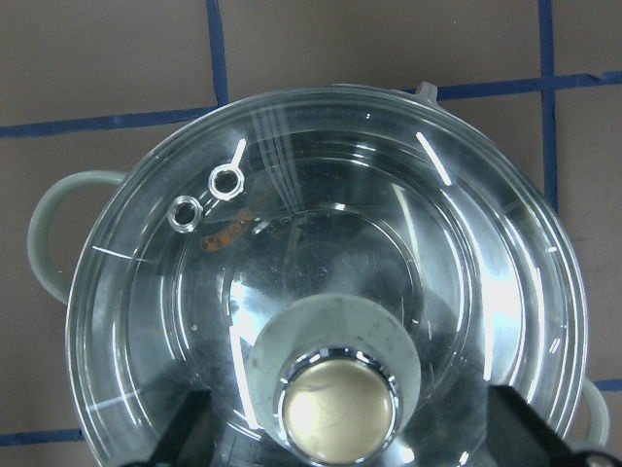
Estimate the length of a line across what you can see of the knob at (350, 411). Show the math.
True size ≈ 3.8 cm
Edge pixels: (283, 411), (396, 411)
Size in pixels = 396 - 283 = 113 px
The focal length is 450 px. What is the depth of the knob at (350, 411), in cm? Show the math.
Distance from the camera = focal length × true size / size in pixels = 450 × 3.8 / 113 = 15.1 cm
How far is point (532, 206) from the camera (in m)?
0.21
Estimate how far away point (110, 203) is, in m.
0.21
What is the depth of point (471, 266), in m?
0.24
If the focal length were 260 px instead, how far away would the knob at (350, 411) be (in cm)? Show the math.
Distance from the camera = focal length × true size / size in pixels = 260 × 3.8 / 113 = 8.7 cm
